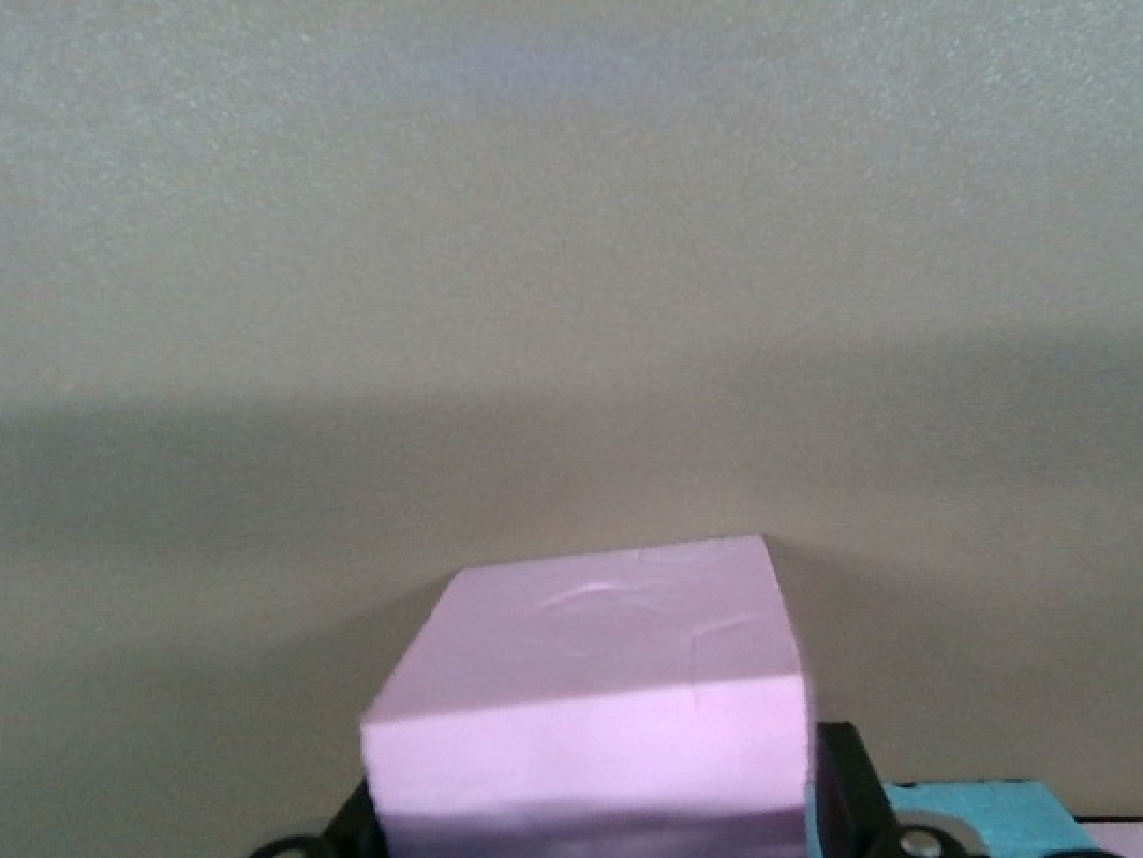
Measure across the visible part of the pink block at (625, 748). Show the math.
Actual size: about 6.4 cm
Edges: (363, 748), (809, 748)
Size in pixels = 809 - 363 = 446 px
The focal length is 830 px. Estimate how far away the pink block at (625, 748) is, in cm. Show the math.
Depth = focal length * actual size / size in pixels = 830 * 6.4 / 446 = 11.9 cm
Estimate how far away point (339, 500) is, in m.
0.168
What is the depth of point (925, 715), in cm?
18.6
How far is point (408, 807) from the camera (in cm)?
11.9
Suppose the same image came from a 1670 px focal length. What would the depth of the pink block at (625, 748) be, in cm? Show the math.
Depth = focal length * actual size / size in pixels = 1670 * 6.4 / 446 = 24.0 cm
